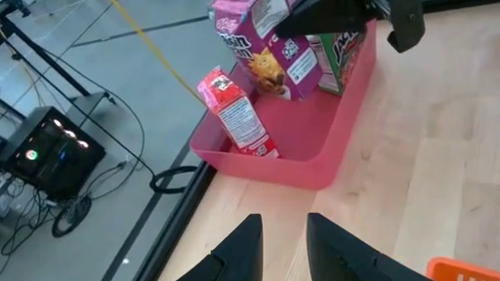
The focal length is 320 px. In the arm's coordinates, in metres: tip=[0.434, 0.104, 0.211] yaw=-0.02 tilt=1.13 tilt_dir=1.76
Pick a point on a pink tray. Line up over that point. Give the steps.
Pink tray: at (310, 125)
Where the gripper would land: below the image
Gap right in the image: about -0.012 m
Gap up in the image: about 0.275 m
Image right, in the arm's axes = (cos(yaw), sin(yaw)) = (cos(-0.02), sin(-0.02)) = (1.000, -0.020)
Image up, in the arm's axes = (-sin(yaw), cos(yaw)) = (0.020, 1.000)
Move = gap right * image right + gap up * image up = -0.012 * (1.000, -0.020) + 0.275 * (0.020, 1.000) = (-0.006, 0.275) m
Goal = tip + move = (0.434, 0.104) + (-0.006, 0.275) = (0.428, 0.379) m
Length of the move = sqrt((-0.006)^2 + 0.275^2) = 0.275 m
Already lined up (within 0.02 m)? 0.275 >= 0.02, so no
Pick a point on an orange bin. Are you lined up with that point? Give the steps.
Orange bin: at (450, 272)
Where the gripper would land: below the image
Gap right in the image: about 0.071 m
Gap up in the image: about 0.033 m
Image right, in the arm's axes = (cos(yaw), sin(yaw)) = (cos(-0.02), sin(-0.02)) = (1.000, -0.020)
Image up, in the arm's axes = (-sin(yaw), cos(yaw)) = (0.020, 1.000)
Move = gap right * image right + gap up * image up = 0.071 * (1.000, -0.020) + 0.033 * (0.020, 1.000) = (0.072, 0.032) m
Goal = tip + move = (0.434, 0.104) + (0.072, 0.032) = (0.506, 0.136) m
Length of the move = sqrt(0.072^2 + 0.032^2) = 0.079 m
Lined up (within 0.02 m)? 0.079 >= 0.02, so no
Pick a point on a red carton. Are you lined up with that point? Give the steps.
Red carton: at (225, 97)
Where the gripper would land: below the image
Gap right in the image: about -0.078 m
Gap up in the image: about 0.222 m
Image right, in the arm's axes = (cos(yaw), sin(yaw)) = (cos(-0.02), sin(-0.02)) = (1.000, -0.020)
Image up, in the arm's axes = (-sin(yaw), cos(yaw)) = (0.020, 1.000)
Move = gap right * image right + gap up * image up = -0.078 * (1.000, -0.020) + 0.222 * (0.020, 1.000) = (-0.074, 0.224) m
Goal = tip + move = (0.434, 0.104) + (-0.074, 0.224) = (0.360, 0.328) m
Length of the move = sqrt((-0.074)^2 + 0.224^2) = 0.236 m
Lined up (within 0.02 m)? 0.236 >= 0.02, so no
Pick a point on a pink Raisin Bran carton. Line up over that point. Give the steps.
Pink Raisin Bran carton: at (279, 60)
Where the gripper would land: below the image
Gap right in the image: about -0.013 m
Gap up in the image: about 0.240 m
Image right, in the arm's axes = (cos(yaw), sin(yaw)) = (cos(-0.02), sin(-0.02)) = (1.000, -0.020)
Image up, in the arm's axes = (-sin(yaw), cos(yaw)) = (0.020, 1.000)
Move = gap right * image right + gap up * image up = -0.013 * (1.000, -0.020) + 0.240 * (0.020, 1.000) = (-0.008, 0.240) m
Goal = tip + move = (0.434, 0.104) + (-0.008, 0.240) = (0.426, 0.344) m
Length of the move = sqrt((-0.008)^2 + 0.240^2) = 0.240 m
Already lined up (within 0.02 m)? 0.240 >= 0.02, so no
